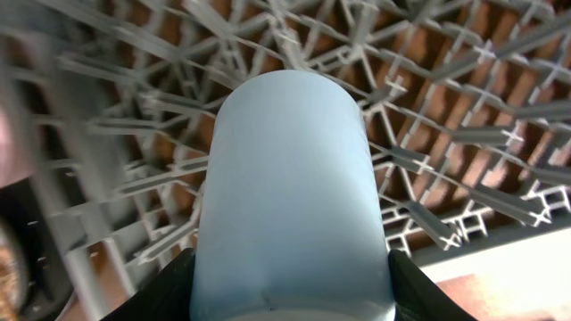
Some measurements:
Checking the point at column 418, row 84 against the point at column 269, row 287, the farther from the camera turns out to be the point at column 418, row 84.
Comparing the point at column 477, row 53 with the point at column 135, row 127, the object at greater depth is the point at column 135, row 127.
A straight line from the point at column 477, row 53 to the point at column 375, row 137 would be 0.11 m long.
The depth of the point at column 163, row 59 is 0.29 m.
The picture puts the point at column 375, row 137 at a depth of 0.27 m.
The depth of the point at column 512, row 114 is 0.25 m.
